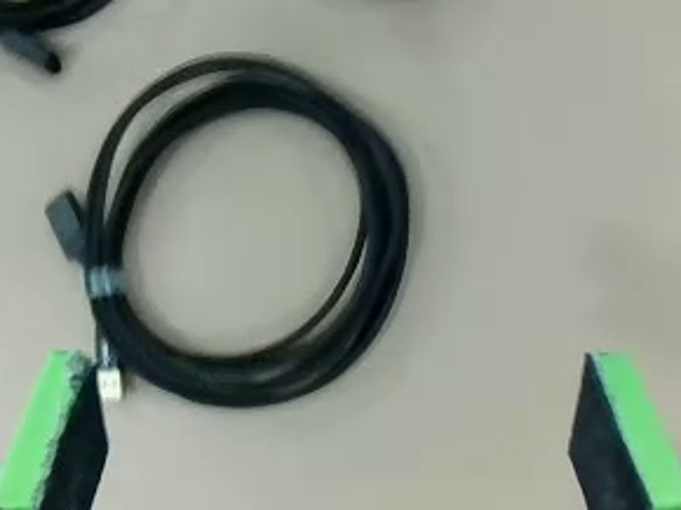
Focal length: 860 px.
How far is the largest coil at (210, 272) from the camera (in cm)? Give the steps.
True size ~ 15.6 cm
Endpoints: (131, 374), (346, 101)
Apparent size = sqrt((346 - 131)**2 + (374 - 101)**2) = 347 px
Distance = focal length * true size / apparent size = 860 * 15.6 / 347 = 38.7 cm
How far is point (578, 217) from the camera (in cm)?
36.4
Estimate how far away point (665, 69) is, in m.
0.37
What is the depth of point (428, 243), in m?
0.38
